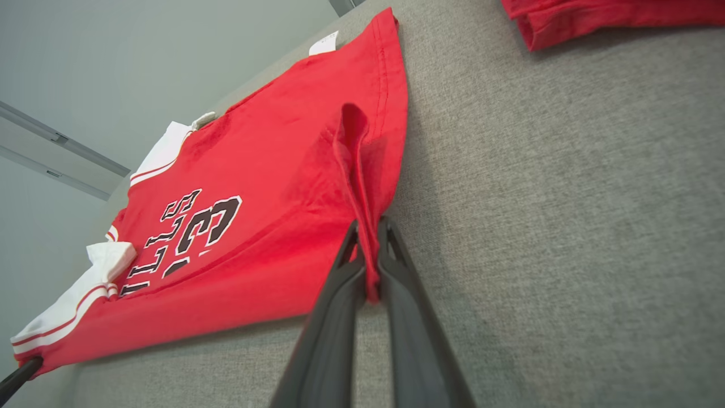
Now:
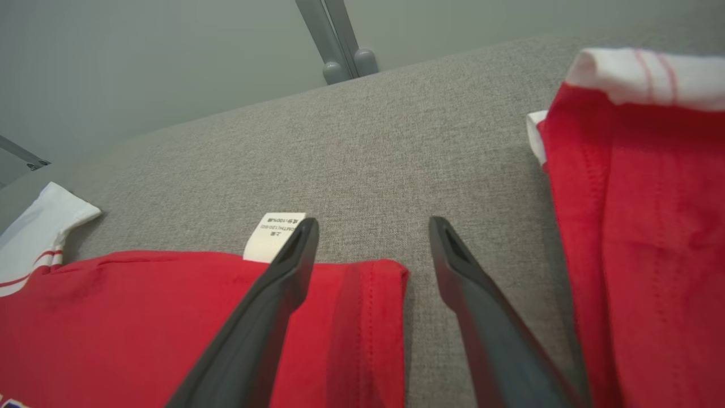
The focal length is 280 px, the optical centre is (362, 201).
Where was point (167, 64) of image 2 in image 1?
[227, 63]
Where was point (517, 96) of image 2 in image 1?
out of view
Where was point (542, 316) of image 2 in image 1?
[490, 17]
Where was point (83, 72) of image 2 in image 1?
[168, 87]
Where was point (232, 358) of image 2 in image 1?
on the gripper
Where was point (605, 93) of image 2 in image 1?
out of view
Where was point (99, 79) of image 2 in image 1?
[181, 90]
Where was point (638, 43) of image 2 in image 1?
out of view
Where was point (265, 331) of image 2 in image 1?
on the gripper
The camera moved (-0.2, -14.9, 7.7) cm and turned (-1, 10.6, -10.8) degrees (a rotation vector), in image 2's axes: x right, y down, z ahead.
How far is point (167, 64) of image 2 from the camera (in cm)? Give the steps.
Match in image 1: (227, 63)
Lens distortion: small
Without the rotation = (227, 63) rotated by (1, -10.6, 10.8) degrees = (188, 11)
Parallax in y = 11 - 64 = -53 px
Pixels from centre = 11 - 201 = -190 px
Depth = (focal length · move down - pixels from centre · move ahead) / parallax = (280 · (-14.9) - (-190) · 7.7) / (-53) = (-4172 - (-1463)) / (-53) = -2709 / (-53) = 51.1 cm
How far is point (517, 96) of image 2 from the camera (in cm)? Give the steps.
Match in image 1: out of view, so can't triangulate
Estimated depth ≈ 17.5 cm
